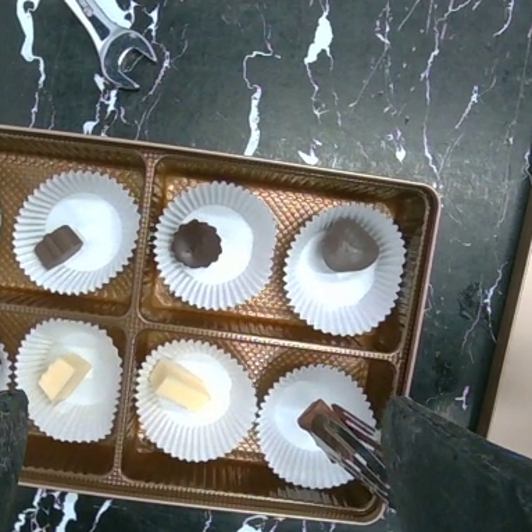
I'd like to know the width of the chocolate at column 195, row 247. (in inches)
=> 1.1
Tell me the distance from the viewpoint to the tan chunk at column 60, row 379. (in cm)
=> 37.1
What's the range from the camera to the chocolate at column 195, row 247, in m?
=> 0.361
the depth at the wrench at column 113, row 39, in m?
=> 0.362
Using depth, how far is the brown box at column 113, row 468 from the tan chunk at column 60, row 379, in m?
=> 0.064
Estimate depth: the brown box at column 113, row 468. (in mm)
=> 356
